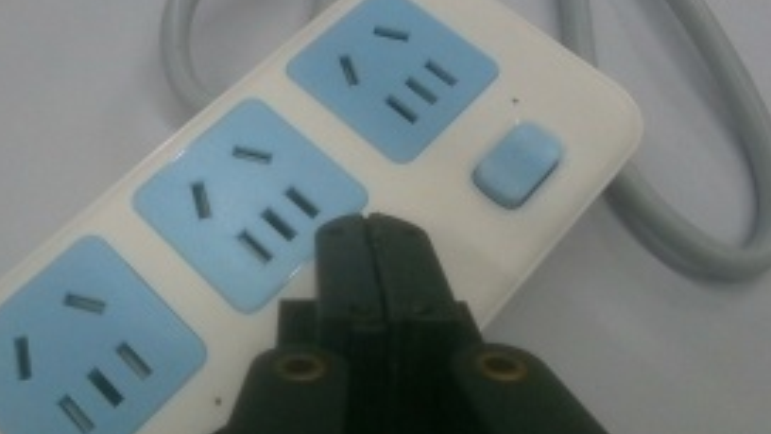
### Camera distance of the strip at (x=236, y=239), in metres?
0.116 metres.

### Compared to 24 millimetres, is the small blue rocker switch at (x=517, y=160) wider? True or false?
False.

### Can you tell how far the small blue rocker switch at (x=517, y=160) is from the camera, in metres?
0.122 metres.

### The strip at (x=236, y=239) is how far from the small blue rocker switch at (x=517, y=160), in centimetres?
5.7 centimetres.

